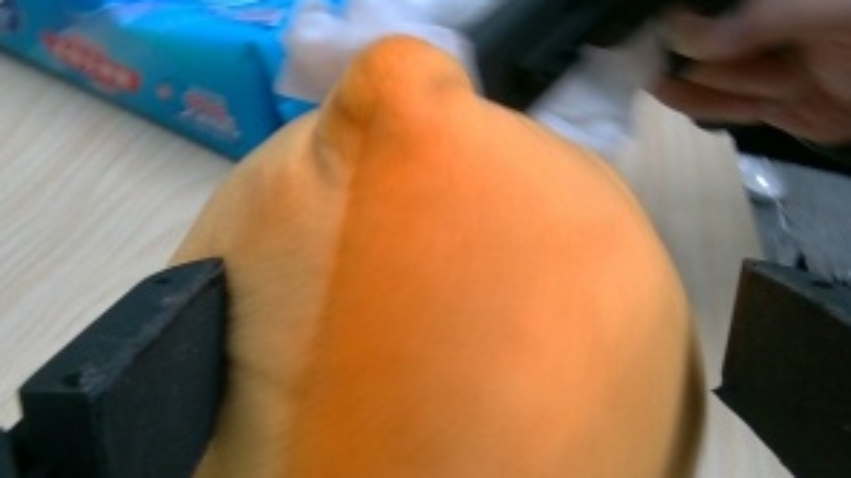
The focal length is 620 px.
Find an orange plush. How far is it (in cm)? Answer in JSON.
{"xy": [457, 447], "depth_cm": 9.3}
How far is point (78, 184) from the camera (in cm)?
26.2
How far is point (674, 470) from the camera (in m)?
0.094
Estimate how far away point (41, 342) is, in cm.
20.4
